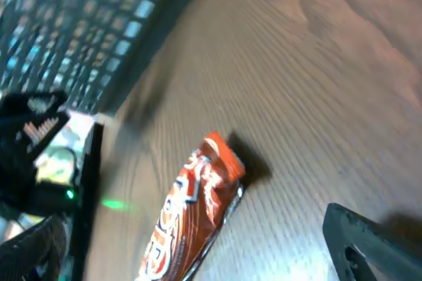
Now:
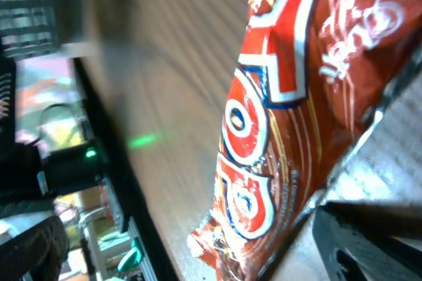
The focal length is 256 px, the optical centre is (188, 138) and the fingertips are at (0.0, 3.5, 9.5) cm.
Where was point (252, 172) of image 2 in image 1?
[166, 233]
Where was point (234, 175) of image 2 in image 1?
[158, 236]
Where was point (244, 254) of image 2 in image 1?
out of view
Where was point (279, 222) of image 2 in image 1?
[171, 270]
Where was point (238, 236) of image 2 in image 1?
[147, 278]
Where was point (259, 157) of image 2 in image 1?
[171, 225]
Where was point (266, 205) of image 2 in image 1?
[167, 254]
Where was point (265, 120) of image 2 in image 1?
[178, 207]
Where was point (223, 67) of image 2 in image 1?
[173, 177]
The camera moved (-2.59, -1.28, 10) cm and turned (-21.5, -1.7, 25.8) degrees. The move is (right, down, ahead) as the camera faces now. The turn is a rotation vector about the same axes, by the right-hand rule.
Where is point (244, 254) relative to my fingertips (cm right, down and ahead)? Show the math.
In image 1: out of view, so can't triangulate
Depth by eye ≈ 11.3 cm
Right of the camera = (x - centre x) · depth / focal length = (244 - 188) · 11.3 / 256 = 2.5 cm
Down from the camera = (y - centre y) · depth / focal length = (254 - 138) · 11.3 / 256 = 5.1 cm
Offset = (right, down, depth) - fingertips = (2.5, 5.1, 11.3) - (0.0, 3.5, 9.5) = (2.5, 1.6, 1.8) cm
Between the fingers? no
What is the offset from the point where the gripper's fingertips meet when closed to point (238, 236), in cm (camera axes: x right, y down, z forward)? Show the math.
In image 1: (147, 278)
Lens distortion: small
Without the rotation = (147, 278) rotated by (21.5, 1.7, -25.8) degrees = (196, 174)
Disparity in y = 174 - 236 = -62 px
Pixels from centre = 174 - 138 = 36 px
Depth = (focal length · move down - pixels from centre · move ahead) / disparity = (256 · (-1.28) - 36 · 10) / (-62) = (-327.68 - 360) / (-62) = -687.68 / (-62) = 11.1 cm
Right of the camera = (x - centre x) · depth / focal length = (238 - 188) · 11.1 / 256 = 2.2 cm
Down from the camera = (y - centre y) · depth / focal length = (236 - 138) · 11.1 / 256 = 4.2 cm
Offset = (right, down, depth) - fingertips = (2.2, 4.2, 11.1) - (0.0, 3.5, 9.5) = (2.2, 0.7, 1.6) cm
Between the fingers? maybe
